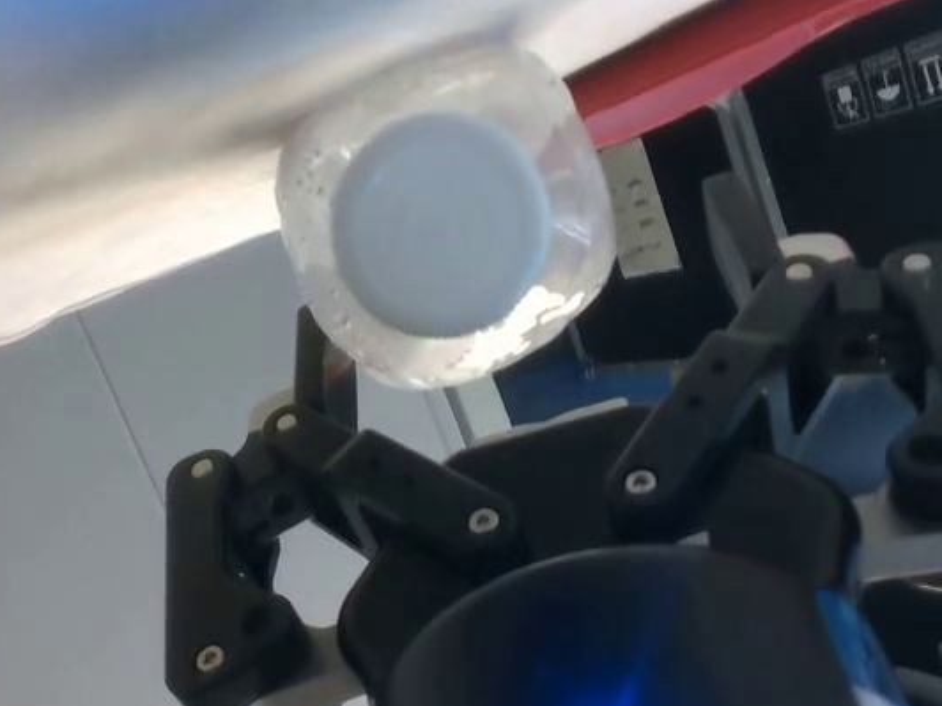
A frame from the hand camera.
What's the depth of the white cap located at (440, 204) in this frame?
around 146 millimeters
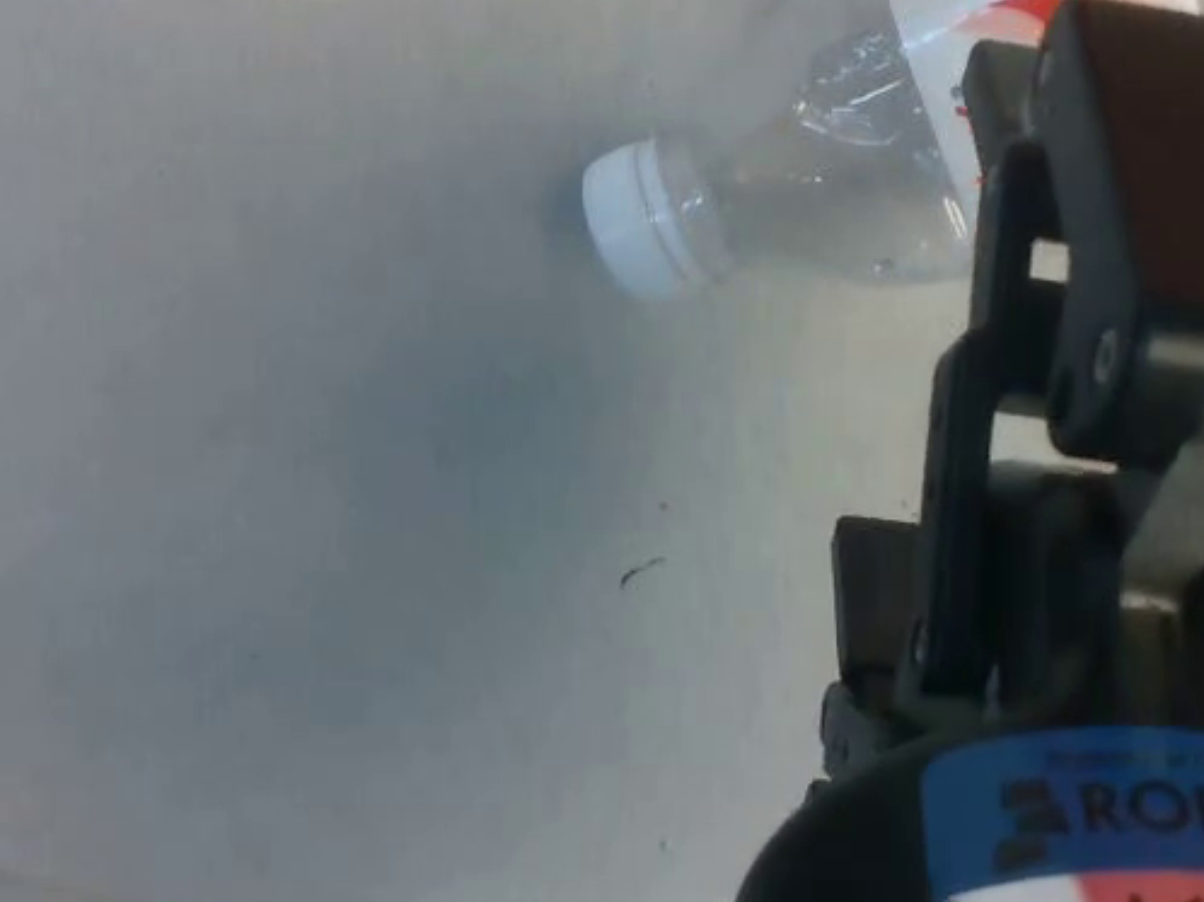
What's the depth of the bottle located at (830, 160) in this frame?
around 274 millimeters
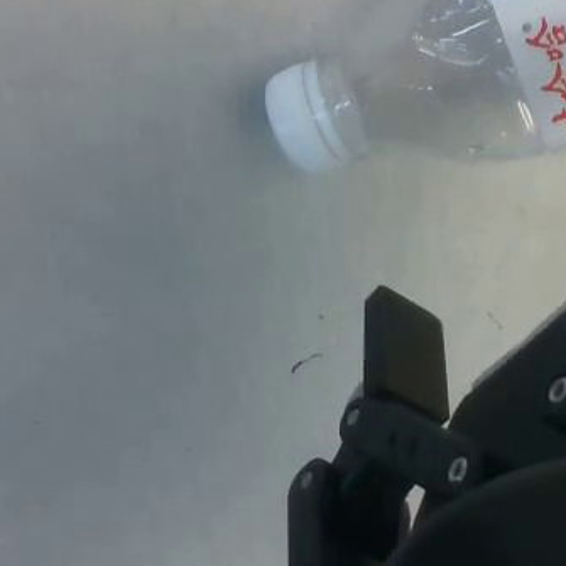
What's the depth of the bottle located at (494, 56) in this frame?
around 267 millimeters
